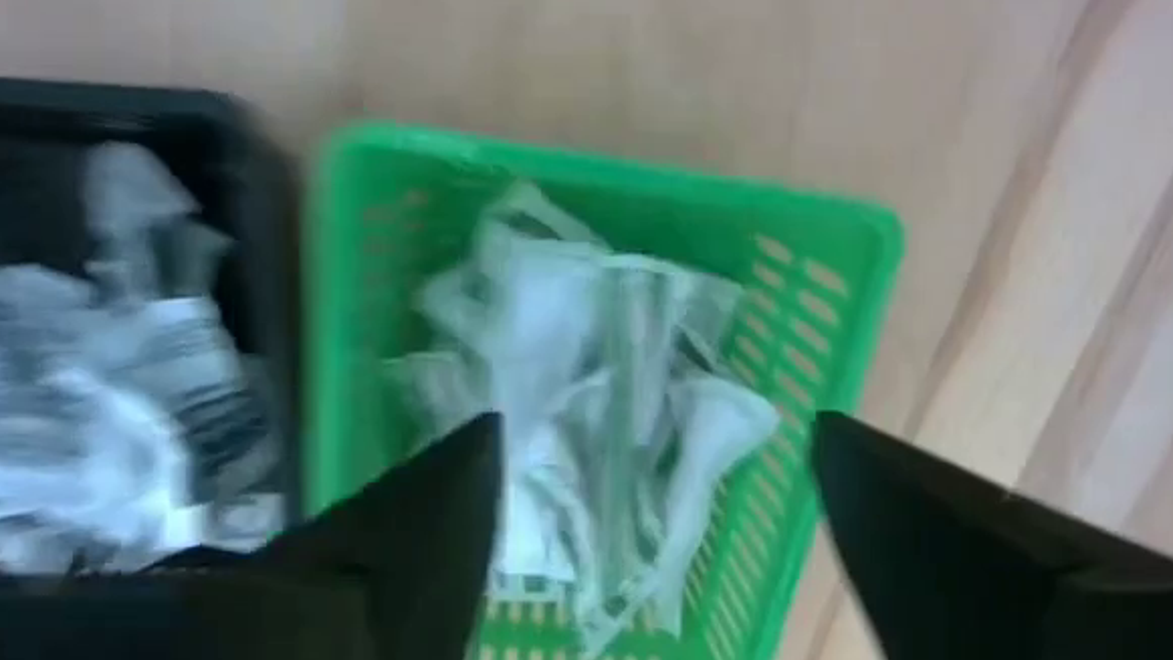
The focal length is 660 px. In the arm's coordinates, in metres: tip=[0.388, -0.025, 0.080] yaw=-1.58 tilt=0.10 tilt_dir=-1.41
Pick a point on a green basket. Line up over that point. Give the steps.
Green basket: at (822, 354)
Going straight down, the gripper lands at: (612, 320)
Offset right in the image ≈ 0.044 m
Offset up in the image ≈ -0.001 m
Image right, in the arm's axes = (cos(yaw), sin(yaw)) = (cos(-1.58), sin(-1.58)) = (-0.009, -1.000)
Image up, in the arm's axes = (-sin(yaw), cos(yaw)) = (1.000, -0.009)
Move = offset right × image right + offset up × image up = 0.044 × (-0.009, -1.000) + (-0.001) × (1.000, -0.009) = (-0.001, -0.044) m
New position = tip + move = (0.388, -0.025) + (-0.001, -0.044) = (0.387, -0.069) m
Distance to move = √((-0.001)² + (-0.044)²) = 0.044 m
Lined up to begin with (within 0.02 m)? 0.044 ≥ 0.02, so no
